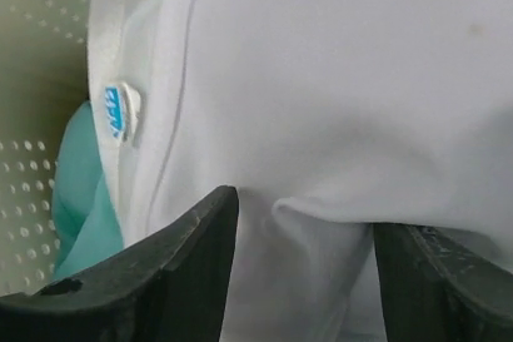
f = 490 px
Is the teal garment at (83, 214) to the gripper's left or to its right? Left
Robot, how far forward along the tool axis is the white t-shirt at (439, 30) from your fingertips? 0.5 inches
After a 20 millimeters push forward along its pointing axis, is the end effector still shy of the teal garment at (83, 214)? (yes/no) Yes
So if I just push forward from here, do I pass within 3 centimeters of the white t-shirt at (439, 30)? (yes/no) No
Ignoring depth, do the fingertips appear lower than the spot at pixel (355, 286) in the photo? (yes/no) No
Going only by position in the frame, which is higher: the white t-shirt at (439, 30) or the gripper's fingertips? The white t-shirt at (439, 30)
